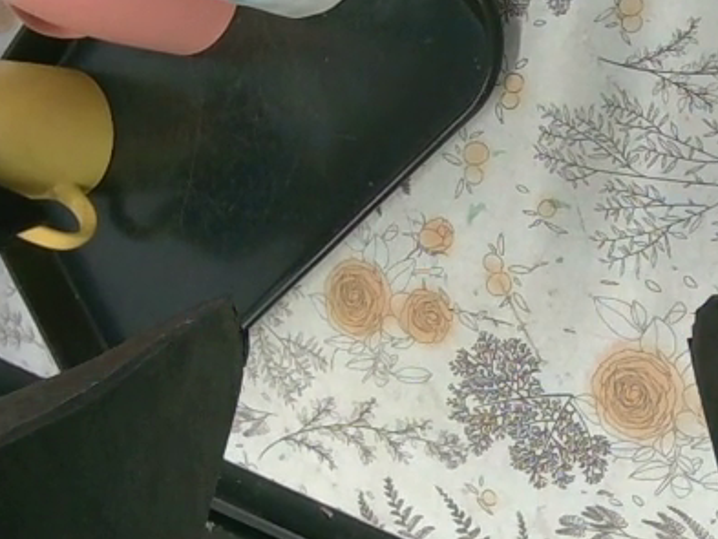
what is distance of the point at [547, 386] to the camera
around 35.3 centimetres
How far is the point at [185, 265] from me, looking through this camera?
around 47.3 centimetres
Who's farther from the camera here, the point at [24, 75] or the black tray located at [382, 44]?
the point at [24, 75]
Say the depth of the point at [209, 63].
around 44.6 centimetres
